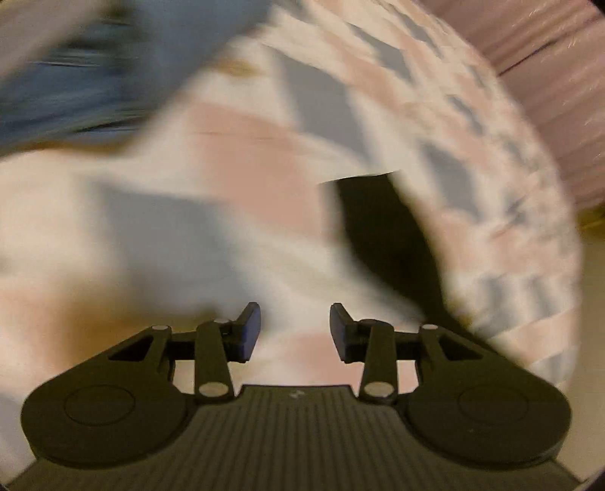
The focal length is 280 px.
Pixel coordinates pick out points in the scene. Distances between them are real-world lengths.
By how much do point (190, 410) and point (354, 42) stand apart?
1.808 feet

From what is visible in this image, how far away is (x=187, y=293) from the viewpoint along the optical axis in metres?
0.234

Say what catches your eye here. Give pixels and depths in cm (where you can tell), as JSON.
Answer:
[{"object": "patterned cover", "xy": [211, 211], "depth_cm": 26.0}, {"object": "blue cloth", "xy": [64, 95]}]

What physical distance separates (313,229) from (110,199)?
0.212 meters

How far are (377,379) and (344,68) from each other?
445 millimetres

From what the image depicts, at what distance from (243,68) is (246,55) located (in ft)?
0.085

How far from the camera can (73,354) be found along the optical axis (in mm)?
179

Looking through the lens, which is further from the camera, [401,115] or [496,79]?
[496,79]

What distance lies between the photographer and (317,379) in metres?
0.277

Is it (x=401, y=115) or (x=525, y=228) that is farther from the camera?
(x=525, y=228)

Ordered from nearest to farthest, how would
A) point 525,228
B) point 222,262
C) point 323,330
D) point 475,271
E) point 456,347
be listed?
point 456,347, point 222,262, point 323,330, point 475,271, point 525,228

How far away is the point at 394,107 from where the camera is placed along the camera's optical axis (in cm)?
41.5

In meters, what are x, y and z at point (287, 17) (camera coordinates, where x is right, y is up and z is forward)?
(-0.013, 0.363, 0.345)

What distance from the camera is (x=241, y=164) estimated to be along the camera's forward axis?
287 millimetres

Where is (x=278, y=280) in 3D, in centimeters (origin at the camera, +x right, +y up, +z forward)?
(-1.7, -3.6, 27.9)

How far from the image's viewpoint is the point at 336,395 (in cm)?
6.0

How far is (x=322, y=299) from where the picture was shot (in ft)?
0.987

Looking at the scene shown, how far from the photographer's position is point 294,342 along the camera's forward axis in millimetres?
278
